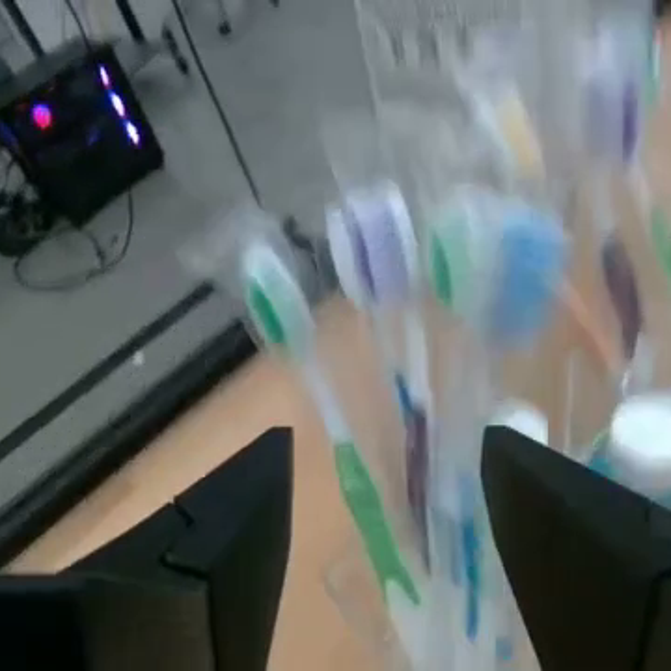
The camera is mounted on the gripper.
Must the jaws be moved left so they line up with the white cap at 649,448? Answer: no
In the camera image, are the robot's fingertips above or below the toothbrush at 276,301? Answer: below
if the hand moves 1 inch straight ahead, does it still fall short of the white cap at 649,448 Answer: yes
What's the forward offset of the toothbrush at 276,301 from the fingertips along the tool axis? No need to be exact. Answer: roughly 2 inches
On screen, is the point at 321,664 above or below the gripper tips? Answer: below
